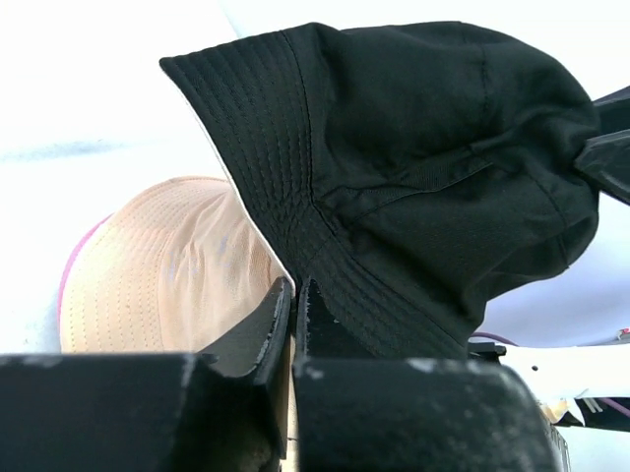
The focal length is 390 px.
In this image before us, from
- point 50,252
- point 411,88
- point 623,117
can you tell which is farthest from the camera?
point 50,252

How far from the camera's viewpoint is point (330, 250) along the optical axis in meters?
0.16

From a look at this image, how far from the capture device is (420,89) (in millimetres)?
169

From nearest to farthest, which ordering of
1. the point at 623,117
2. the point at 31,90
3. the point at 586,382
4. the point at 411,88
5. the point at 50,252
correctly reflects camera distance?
the point at 411,88 < the point at 623,117 < the point at 50,252 < the point at 31,90 < the point at 586,382

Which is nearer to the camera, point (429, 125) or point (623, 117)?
point (429, 125)

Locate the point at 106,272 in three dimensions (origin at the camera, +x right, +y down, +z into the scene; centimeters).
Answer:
(-12.5, 2.0, 23.3)

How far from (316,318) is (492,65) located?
14.9cm

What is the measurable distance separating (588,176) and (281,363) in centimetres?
17.3

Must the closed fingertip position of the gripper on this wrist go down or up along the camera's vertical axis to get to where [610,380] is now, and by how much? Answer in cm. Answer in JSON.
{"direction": "down", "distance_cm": 13.5}

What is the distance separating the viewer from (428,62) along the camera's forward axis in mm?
169

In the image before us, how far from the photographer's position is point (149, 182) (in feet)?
1.35

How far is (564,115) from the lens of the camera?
0.19 meters

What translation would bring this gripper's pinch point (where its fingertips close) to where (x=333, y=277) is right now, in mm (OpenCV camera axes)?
(13, -2, 5)

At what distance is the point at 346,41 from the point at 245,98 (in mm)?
54

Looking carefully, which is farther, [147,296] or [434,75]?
[147,296]

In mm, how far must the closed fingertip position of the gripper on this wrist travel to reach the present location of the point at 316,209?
34

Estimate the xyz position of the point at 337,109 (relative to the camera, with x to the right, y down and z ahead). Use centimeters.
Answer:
(1.0, -5.6, 16.4)

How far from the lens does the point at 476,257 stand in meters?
0.17

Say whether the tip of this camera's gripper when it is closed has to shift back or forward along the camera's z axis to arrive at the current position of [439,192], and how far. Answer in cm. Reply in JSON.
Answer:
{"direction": "forward", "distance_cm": 3.1}

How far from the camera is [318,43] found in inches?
6.32

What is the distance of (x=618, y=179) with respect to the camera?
0.17 m

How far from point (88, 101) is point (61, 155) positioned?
0.08 metres

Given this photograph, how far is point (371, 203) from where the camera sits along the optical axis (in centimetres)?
17.2

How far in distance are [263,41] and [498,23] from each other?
553 mm

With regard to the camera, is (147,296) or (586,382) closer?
(147,296)

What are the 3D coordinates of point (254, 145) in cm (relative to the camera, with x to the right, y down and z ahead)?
(-2.2, -3.5, 14.4)

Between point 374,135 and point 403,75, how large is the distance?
0.093ft
